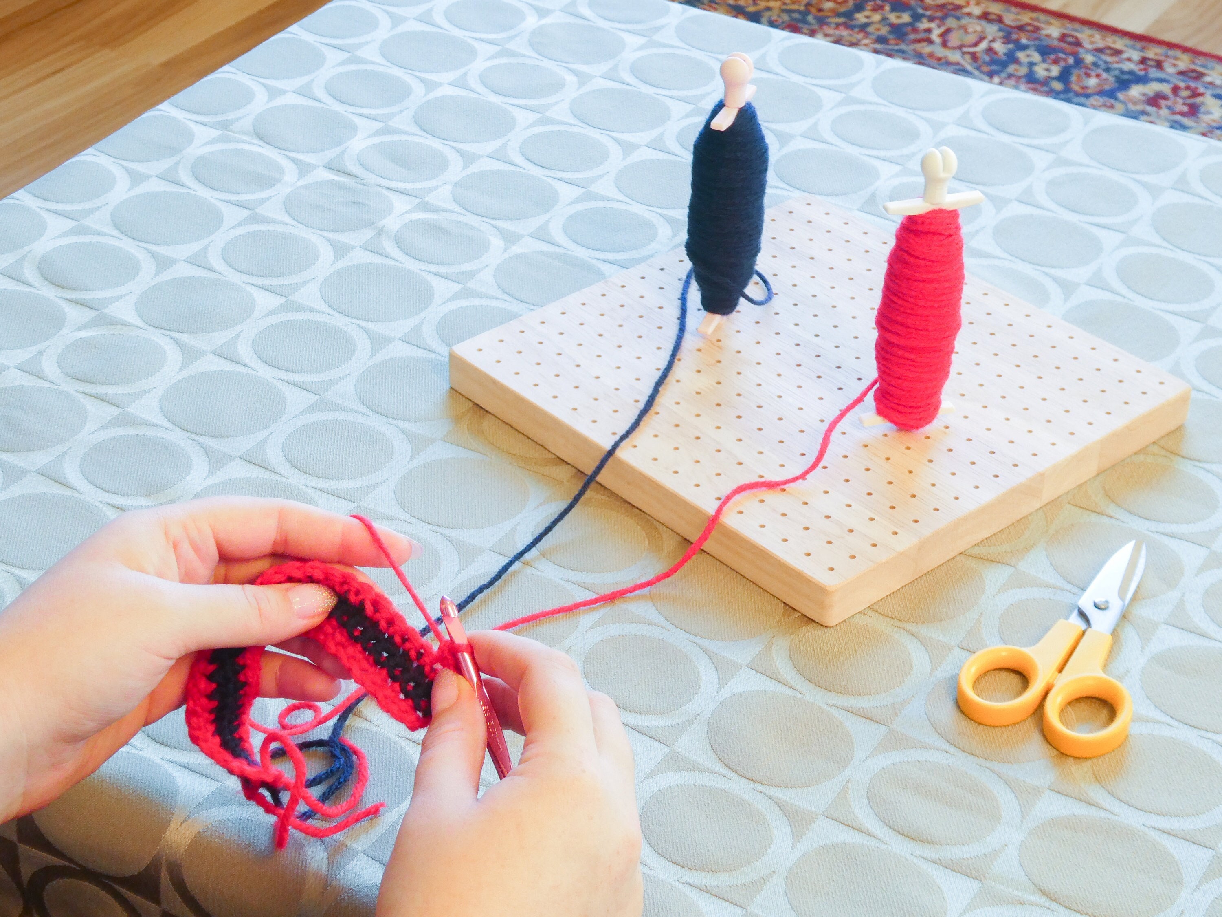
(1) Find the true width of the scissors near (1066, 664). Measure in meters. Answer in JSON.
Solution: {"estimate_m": 0.076}
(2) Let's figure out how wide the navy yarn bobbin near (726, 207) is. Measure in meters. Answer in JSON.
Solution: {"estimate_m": 0.041}
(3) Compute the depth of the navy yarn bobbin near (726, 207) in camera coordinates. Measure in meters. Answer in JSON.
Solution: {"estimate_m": 1.107}
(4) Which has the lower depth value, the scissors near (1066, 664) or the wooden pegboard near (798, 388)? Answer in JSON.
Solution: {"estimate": "scissors"}
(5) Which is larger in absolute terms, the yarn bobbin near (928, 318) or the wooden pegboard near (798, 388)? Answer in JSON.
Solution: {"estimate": "wooden pegboard"}
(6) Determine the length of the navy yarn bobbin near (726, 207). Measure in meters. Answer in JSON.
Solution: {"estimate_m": 0.117}
